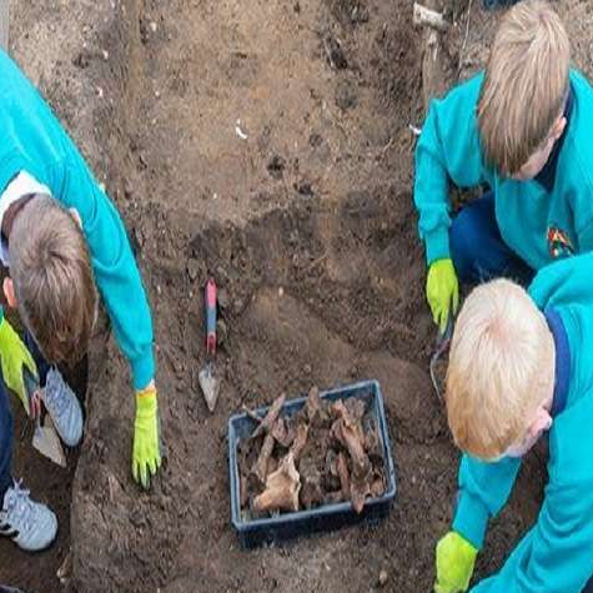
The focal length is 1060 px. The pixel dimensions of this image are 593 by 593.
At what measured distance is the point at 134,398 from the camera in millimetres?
4223

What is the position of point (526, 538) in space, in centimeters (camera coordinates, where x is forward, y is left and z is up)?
(306, -67, -70)

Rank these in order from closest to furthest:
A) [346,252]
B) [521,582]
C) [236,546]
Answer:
[521,582]
[236,546]
[346,252]

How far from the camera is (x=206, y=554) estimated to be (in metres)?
3.97

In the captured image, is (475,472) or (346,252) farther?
(346,252)

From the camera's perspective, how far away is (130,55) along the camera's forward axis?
16.8ft

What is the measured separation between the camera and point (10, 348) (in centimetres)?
413

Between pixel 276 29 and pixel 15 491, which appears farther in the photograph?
pixel 276 29

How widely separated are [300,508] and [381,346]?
0.91m

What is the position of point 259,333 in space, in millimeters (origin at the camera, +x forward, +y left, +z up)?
(4484, 159, -160)

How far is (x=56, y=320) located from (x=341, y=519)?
4.94 feet

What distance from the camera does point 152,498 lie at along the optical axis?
13.4ft

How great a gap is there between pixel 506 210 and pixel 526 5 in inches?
31.1

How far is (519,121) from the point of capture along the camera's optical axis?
315 centimetres

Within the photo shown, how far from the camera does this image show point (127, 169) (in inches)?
191

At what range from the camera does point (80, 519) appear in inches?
158

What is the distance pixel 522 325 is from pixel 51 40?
2919mm

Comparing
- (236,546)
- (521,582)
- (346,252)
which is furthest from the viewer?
(346,252)

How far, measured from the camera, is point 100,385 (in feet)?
14.0

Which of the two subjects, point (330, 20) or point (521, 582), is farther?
point (330, 20)

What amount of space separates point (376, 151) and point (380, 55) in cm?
61

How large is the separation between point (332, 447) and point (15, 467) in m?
1.42

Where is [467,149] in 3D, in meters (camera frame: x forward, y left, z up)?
(3.75, -0.60, 0.51)
